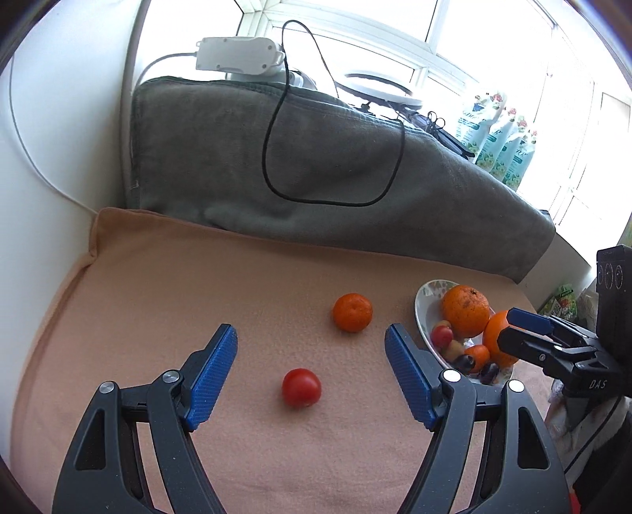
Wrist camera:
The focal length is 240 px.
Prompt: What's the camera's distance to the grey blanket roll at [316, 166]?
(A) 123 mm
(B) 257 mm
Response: (B) 257 mm

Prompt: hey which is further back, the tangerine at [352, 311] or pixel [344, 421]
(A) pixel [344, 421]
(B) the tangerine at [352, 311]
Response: (B) the tangerine at [352, 311]

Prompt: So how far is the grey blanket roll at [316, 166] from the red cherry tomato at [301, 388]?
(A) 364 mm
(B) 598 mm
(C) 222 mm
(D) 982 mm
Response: (C) 222 mm

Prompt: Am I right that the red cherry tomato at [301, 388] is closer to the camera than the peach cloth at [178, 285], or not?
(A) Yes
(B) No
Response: (A) Yes

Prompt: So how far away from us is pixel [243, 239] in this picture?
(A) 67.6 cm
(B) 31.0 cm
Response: (B) 31.0 cm

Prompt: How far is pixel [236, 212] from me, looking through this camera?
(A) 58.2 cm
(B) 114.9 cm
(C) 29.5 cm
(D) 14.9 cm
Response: (C) 29.5 cm

